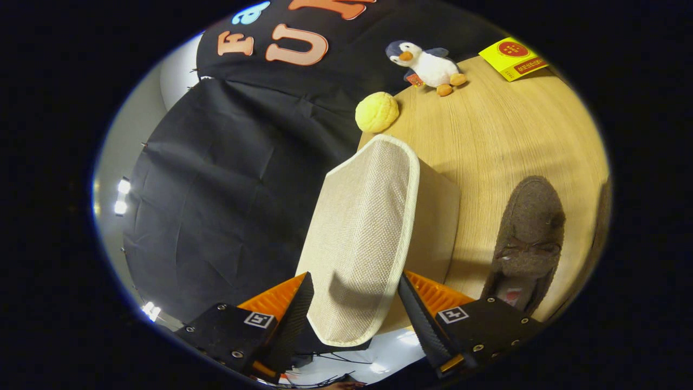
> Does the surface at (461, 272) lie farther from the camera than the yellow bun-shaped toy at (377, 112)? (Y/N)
N
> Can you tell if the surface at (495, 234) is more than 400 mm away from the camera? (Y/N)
N
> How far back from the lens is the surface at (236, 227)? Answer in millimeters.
It's about 736 mm away.
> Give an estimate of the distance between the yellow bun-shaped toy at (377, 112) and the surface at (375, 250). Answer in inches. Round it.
~21 in
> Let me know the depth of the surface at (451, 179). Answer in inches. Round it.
About 12 in from the camera.
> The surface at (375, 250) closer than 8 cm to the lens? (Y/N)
N
